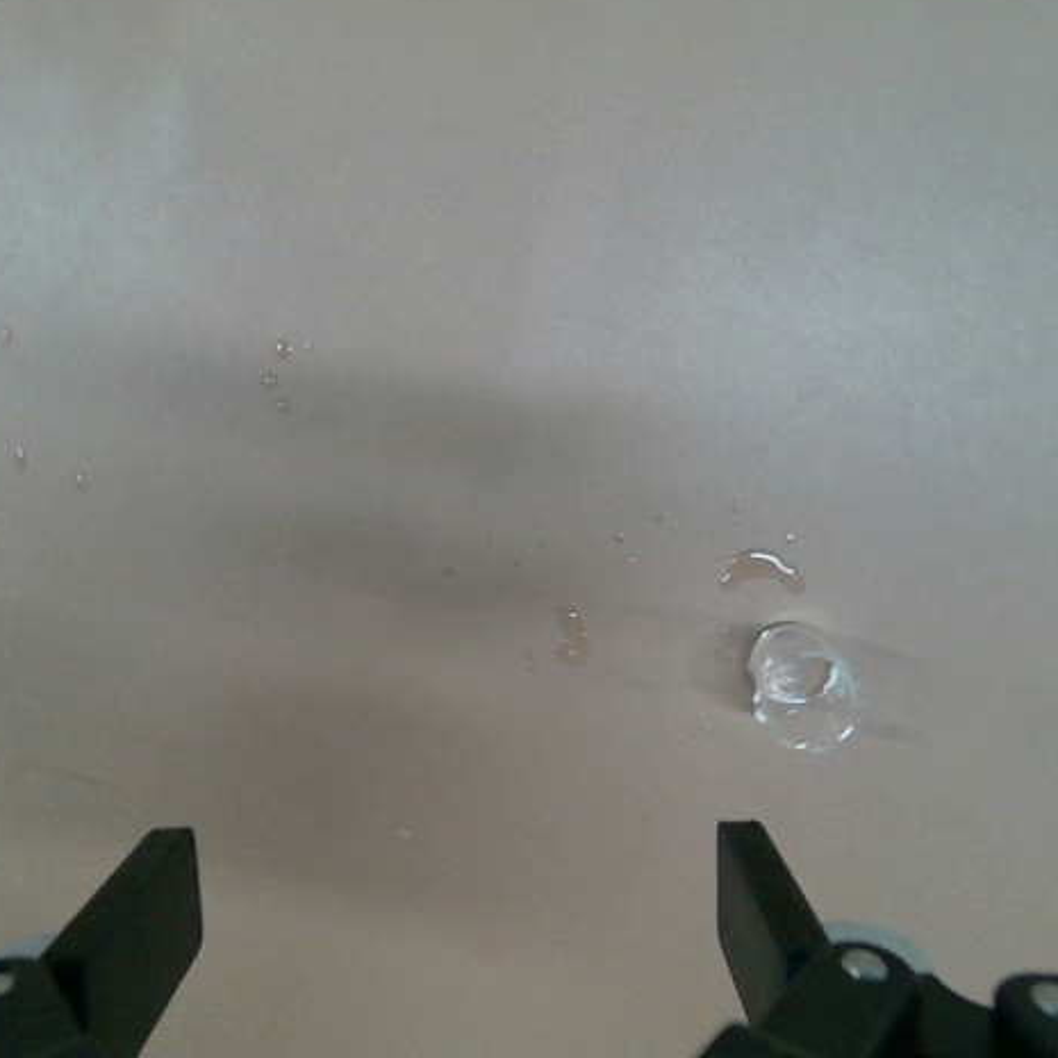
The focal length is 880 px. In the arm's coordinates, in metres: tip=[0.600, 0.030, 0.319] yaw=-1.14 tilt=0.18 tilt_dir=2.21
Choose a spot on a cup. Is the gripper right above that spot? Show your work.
Cup: pixel (799, 685)
Spot straight below the gripper: (600, 533)
Gap right in the image: about 0.108 m
Gap up in the image: about -0.083 m
Image right, in the arm's axes = (cos(yaw), sin(yaw)) = (cos(-1.14), sin(-1.14)) = (0.418, -0.909)
Image up, in the arm's axes = (-sin(yaw), cos(yaw)) = (0.909, 0.418)
Move = gap right * image right + gap up * image up = 0.108 * (0.418, -0.909) + (-0.083) * (0.909, 0.418) = (-0.030, -0.133) m
Target = tip + move = (0.600, 0.030) + (-0.030, -0.133) = (0.570, -0.103) m
Length of the move = sqrt((-0.030)^2 + (-0.133)^2) = 0.136 m
Lined up (within 0.02 m)? 0.136 >= 0.02, so no
